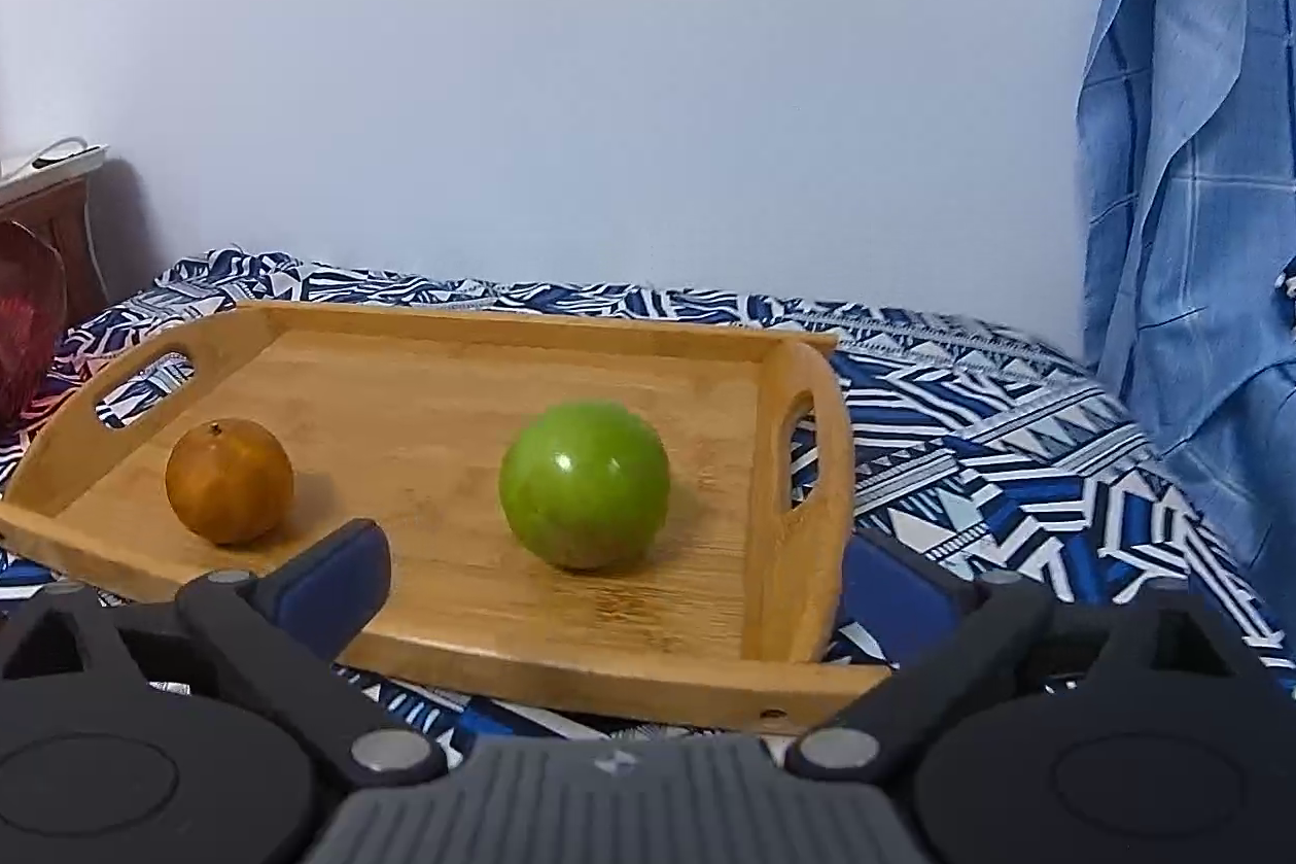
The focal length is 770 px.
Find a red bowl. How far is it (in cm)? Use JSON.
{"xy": [1, 271], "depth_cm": 43.1}
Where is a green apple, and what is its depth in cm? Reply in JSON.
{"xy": [585, 476], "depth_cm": 24.6}
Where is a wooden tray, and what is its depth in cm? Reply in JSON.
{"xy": [396, 410], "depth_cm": 37.6}
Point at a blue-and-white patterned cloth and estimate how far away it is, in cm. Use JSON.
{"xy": [990, 452], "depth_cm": 36.1}
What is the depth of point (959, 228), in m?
0.587
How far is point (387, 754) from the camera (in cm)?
5.7
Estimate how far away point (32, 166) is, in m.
0.624
